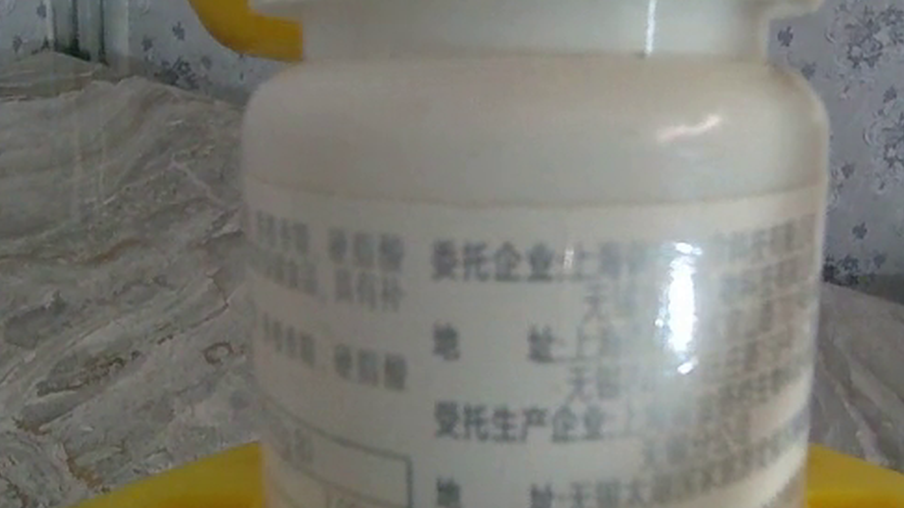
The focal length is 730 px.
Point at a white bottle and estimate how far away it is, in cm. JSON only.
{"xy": [528, 206], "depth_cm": 4.6}
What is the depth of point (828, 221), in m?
0.59
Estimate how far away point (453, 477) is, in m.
0.05
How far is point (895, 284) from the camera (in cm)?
60.1
